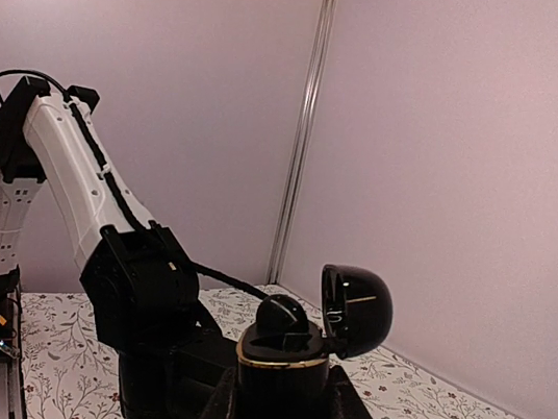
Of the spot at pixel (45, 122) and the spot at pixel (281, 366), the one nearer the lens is the spot at pixel (281, 366).
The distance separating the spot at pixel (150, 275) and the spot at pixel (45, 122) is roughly 0.18 meters.
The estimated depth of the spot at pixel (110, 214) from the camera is 0.24 meters.
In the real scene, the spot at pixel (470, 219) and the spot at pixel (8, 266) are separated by 0.82 meters, point to point.
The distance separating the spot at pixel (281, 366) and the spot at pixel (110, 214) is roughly 0.21 meters.
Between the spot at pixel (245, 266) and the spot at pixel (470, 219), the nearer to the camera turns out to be the spot at pixel (470, 219).
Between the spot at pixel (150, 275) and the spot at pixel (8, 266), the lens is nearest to the spot at pixel (150, 275).
